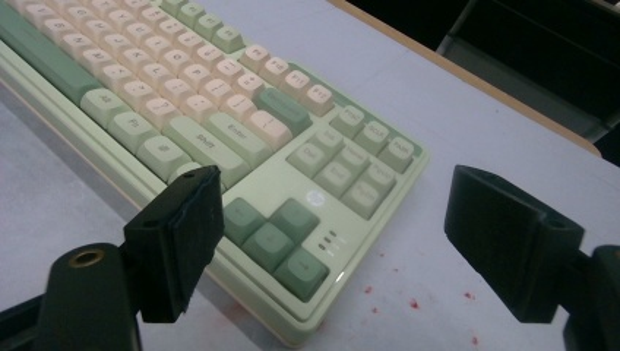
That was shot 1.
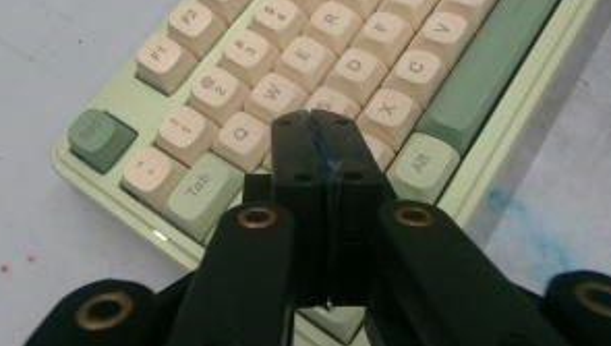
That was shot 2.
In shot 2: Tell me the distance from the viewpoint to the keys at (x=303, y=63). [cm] 16.3 cm
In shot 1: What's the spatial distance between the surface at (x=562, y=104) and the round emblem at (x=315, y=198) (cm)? 167.5 cm
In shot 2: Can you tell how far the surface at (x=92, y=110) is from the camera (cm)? 15.8 cm
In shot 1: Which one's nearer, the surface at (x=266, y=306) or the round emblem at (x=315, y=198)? The surface at (x=266, y=306)
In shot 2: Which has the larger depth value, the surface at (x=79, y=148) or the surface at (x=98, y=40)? The surface at (x=98, y=40)
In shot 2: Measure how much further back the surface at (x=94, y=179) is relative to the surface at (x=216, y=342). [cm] 10.5 cm
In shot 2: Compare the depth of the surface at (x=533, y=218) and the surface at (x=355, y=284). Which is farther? The surface at (x=533, y=218)
